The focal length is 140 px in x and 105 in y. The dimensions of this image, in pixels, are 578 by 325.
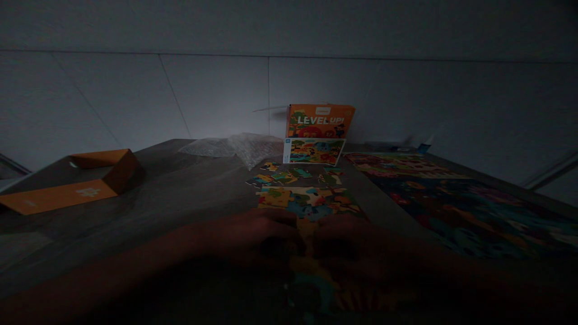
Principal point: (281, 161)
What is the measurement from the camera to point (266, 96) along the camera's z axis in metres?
0.588

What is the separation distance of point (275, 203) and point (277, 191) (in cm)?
4.2

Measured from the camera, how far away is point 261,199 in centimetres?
29.8

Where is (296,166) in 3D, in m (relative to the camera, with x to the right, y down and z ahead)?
(0.050, 0.020, 0.456)

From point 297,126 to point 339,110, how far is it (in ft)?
0.462

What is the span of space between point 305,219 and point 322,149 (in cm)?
27.6

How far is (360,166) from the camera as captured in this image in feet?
1.536

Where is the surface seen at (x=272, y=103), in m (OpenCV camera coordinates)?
(-0.037, -0.335, 0.610)

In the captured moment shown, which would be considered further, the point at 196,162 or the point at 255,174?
the point at 196,162

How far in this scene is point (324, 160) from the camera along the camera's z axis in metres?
0.470

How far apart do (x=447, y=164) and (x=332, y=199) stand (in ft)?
1.827

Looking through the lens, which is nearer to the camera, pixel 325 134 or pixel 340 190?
pixel 340 190

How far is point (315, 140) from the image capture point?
41.5cm

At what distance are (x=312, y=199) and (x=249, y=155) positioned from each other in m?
0.257

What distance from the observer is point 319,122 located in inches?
17.55

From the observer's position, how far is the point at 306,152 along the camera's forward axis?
0.446 m

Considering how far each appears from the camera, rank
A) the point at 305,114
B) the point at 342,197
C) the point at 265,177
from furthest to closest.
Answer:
1. the point at 305,114
2. the point at 265,177
3. the point at 342,197

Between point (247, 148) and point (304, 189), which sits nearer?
point (304, 189)

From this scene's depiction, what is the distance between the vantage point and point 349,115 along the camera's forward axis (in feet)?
1.424

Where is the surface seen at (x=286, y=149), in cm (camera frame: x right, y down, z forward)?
(1.7, -5.1, 43.4)

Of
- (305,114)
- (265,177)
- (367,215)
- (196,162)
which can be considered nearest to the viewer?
(367,215)

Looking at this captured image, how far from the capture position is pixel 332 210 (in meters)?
0.272

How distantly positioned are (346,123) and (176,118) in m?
0.738
